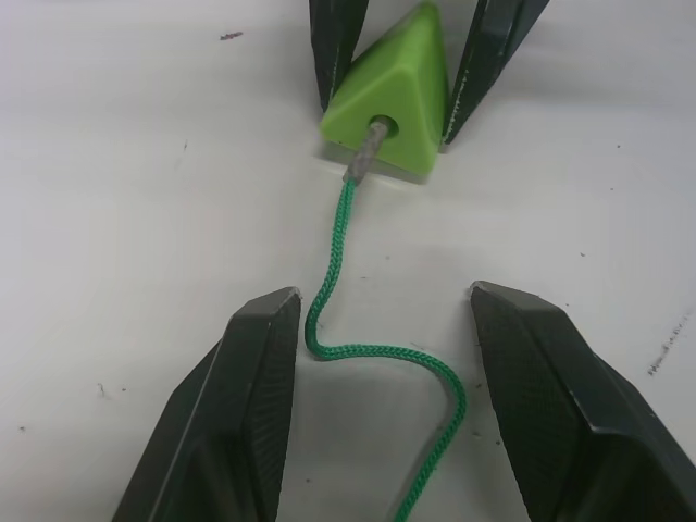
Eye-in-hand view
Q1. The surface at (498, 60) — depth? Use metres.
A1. 0.10m

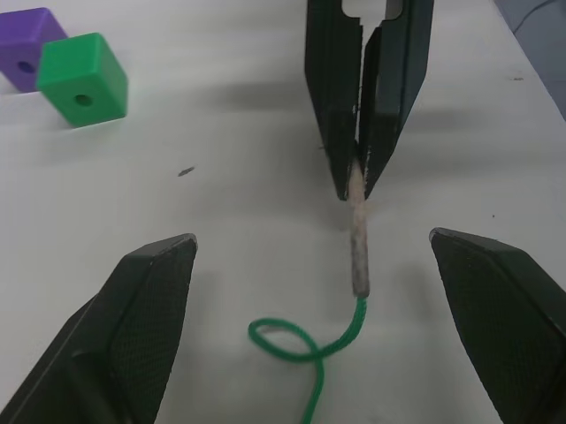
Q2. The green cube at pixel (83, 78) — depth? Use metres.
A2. 0.15m

